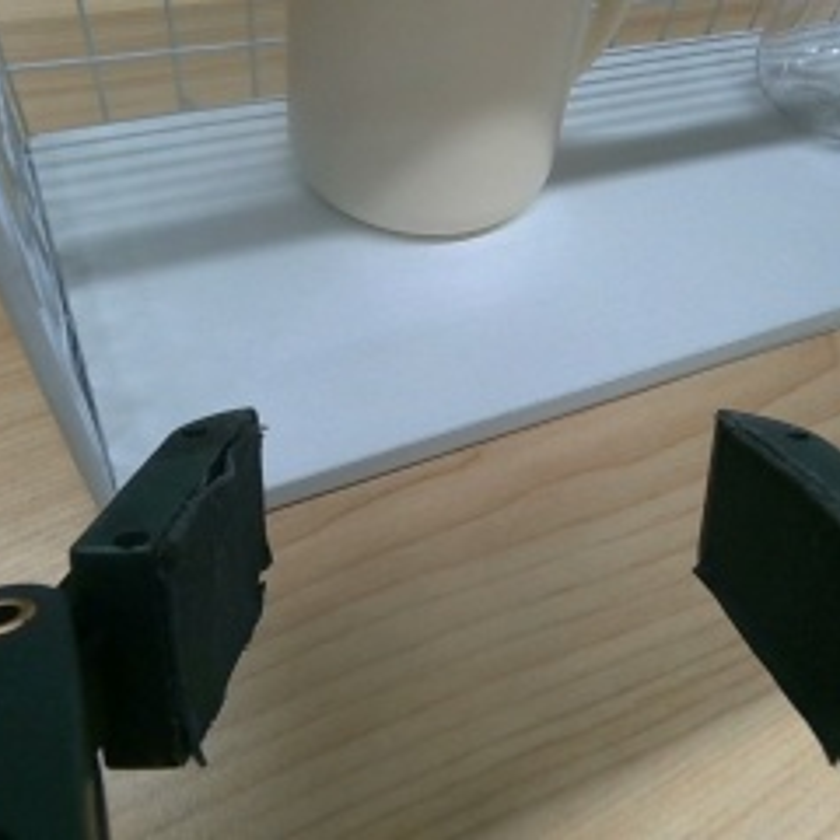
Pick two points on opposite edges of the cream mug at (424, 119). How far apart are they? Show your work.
True span: about 7.8 cm
Edge pixels: (292, 119), (561, 119)
Span in pixels = 561 - 292 = 269 px
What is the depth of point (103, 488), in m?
0.159
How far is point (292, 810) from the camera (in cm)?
15.2
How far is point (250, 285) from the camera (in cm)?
21.5
